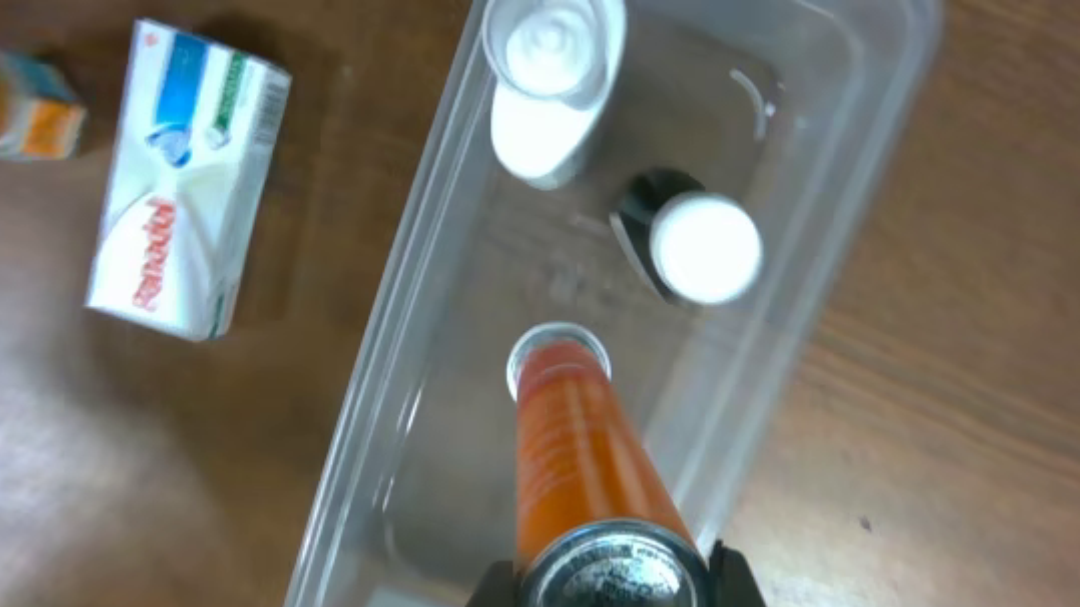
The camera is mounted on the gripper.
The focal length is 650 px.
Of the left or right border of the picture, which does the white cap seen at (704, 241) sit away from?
left

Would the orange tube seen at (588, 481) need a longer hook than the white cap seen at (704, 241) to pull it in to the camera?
no

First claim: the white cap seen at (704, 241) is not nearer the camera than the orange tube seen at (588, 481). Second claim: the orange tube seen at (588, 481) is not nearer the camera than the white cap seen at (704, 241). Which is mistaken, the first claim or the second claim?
the second claim

